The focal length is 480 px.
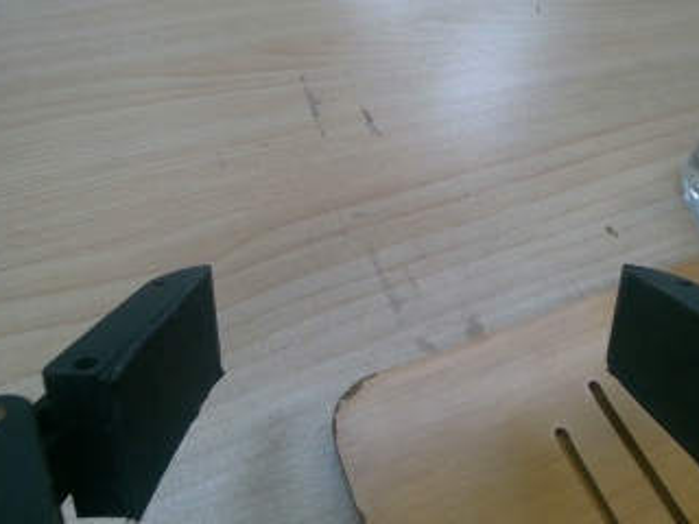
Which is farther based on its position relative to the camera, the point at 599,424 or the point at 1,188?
the point at 1,188

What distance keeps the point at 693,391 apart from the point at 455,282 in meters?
0.09

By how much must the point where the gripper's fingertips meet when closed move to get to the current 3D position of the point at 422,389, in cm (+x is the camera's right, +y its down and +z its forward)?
(0.5, 2.6, 0.9)

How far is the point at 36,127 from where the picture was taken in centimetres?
20.1

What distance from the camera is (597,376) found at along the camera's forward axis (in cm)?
12.4

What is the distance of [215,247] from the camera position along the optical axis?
165mm

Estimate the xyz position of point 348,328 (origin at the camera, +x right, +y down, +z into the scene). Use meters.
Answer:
(0.000, 0.021, 0.147)

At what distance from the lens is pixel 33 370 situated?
5.54 inches

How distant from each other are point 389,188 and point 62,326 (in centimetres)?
11.8

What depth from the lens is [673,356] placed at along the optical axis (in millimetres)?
72

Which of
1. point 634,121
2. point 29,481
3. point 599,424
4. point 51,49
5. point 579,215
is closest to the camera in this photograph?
point 29,481

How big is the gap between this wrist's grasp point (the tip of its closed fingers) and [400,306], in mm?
38

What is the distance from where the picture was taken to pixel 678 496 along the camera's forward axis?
0.352ft

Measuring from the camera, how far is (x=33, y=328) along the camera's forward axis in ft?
0.49

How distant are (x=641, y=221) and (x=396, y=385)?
4.52 inches

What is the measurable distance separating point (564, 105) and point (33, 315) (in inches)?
8.63

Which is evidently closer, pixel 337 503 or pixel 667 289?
pixel 667 289

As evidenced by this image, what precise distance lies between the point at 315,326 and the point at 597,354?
8.1 centimetres

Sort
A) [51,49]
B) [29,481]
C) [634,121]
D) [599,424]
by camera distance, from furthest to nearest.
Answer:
[51,49]
[634,121]
[599,424]
[29,481]

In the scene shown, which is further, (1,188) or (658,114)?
(658,114)

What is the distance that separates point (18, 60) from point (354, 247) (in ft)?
0.63

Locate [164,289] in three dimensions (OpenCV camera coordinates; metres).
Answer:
(-0.033, 0.005, 0.085)

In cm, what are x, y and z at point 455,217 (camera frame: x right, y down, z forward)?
(3.9, -1.6, 17.1)

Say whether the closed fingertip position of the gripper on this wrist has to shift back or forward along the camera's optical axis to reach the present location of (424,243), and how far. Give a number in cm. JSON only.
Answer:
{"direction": "forward", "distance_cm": 5.1}

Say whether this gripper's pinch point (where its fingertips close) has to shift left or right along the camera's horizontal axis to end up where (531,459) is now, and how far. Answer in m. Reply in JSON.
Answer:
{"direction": "right", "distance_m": 0.030}

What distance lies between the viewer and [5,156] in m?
0.19

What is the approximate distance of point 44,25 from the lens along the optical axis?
24.4cm
